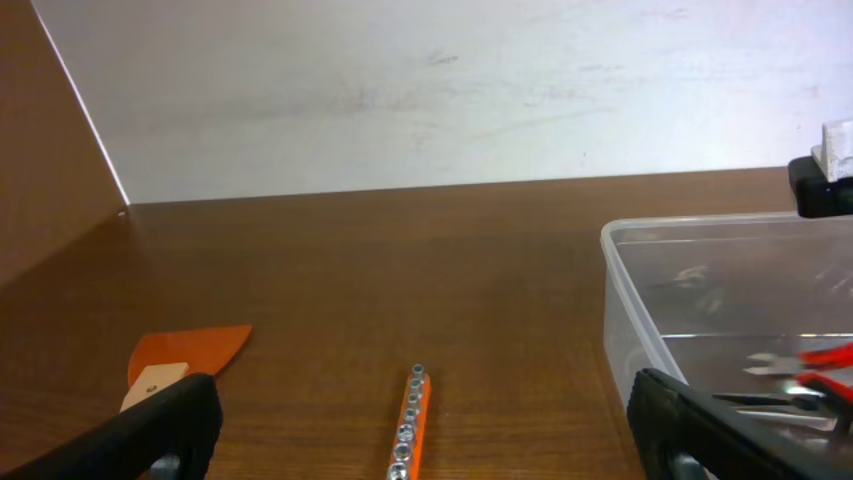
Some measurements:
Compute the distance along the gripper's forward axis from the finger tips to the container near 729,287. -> For the fingertips to be even with the container near 729,287, the arm must advance 18.6 cm.
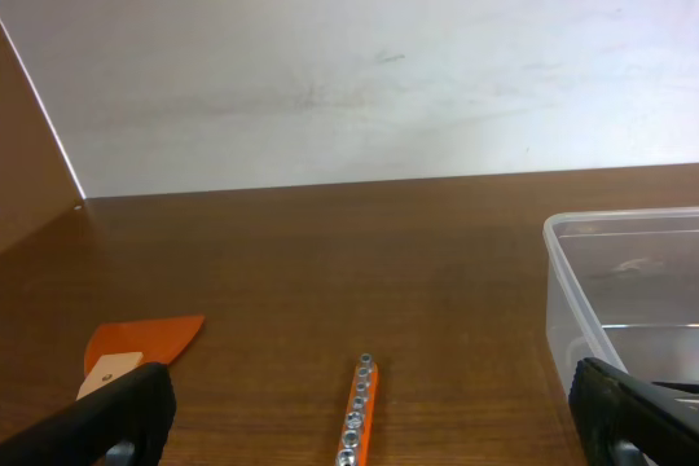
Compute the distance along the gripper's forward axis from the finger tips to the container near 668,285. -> For the fingertips to be even with the container near 668,285, the arm must advance 19.6 cm.
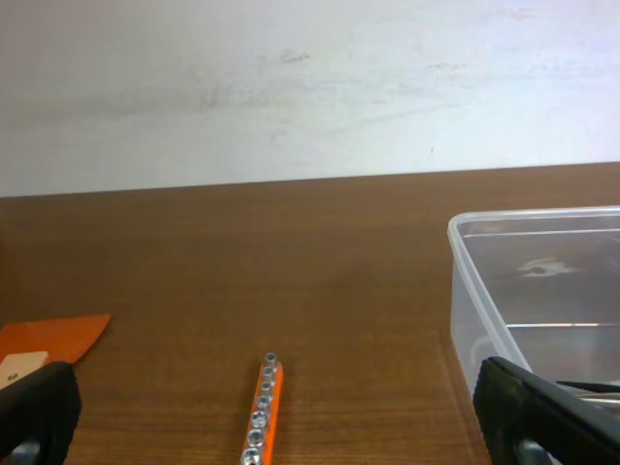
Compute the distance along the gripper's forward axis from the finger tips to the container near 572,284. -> For the fingertips to be even with the container near 572,284, the arm must advance 19.6 cm.
